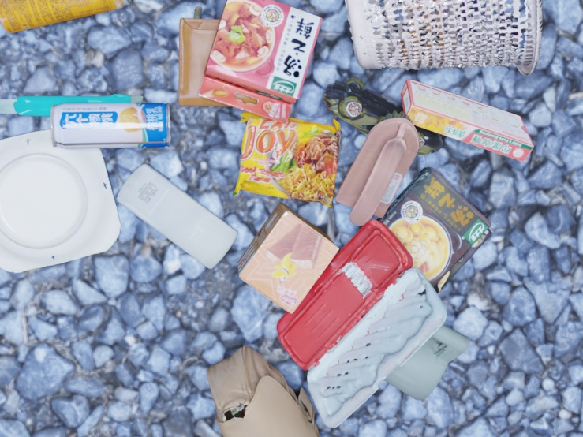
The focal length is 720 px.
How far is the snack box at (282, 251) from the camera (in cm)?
86.2
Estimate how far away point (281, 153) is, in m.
0.860
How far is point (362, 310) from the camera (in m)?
0.805
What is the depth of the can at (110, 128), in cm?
85.0
